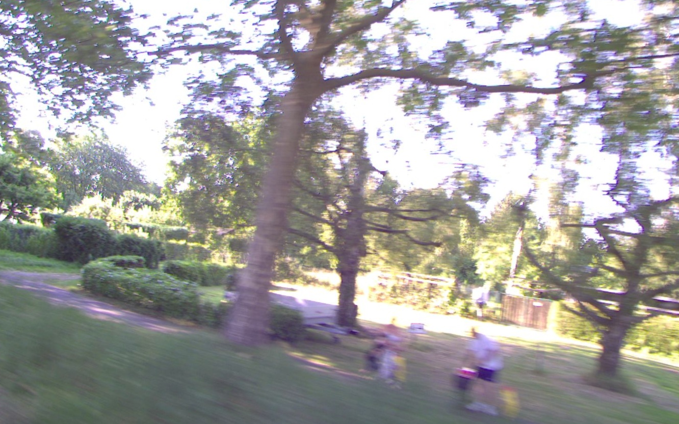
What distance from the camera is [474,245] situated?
16.8 meters

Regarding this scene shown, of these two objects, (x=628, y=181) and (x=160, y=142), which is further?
(x=160, y=142)

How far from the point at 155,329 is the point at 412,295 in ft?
55.7

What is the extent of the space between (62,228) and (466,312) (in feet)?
74.2

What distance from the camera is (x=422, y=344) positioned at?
16.1m

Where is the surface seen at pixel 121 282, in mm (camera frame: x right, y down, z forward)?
(-7273, 2255, 16606)

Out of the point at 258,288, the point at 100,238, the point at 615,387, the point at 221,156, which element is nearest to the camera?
the point at 258,288

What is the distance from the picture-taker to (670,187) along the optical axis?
13145 mm

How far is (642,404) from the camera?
37.9ft

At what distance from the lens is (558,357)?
54.9ft

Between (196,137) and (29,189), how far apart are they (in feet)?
104

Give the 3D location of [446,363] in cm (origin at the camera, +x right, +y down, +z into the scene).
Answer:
(297, 405, 1368)

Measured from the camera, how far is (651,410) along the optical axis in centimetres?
1114

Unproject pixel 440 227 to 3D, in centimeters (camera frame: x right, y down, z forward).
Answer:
(395, 58, 1968)

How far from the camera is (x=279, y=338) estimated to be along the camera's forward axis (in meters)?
13.2

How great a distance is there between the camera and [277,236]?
7223 mm

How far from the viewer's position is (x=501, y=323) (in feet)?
83.3

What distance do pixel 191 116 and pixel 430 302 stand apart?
1771 centimetres

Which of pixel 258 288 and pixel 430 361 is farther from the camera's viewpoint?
pixel 430 361

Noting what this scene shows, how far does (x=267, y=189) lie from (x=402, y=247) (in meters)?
11.4

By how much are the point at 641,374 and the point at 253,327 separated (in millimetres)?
14672

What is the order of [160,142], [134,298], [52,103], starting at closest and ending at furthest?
[160,142], [134,298], [52,103]

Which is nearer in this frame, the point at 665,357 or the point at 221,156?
the point at 221,156
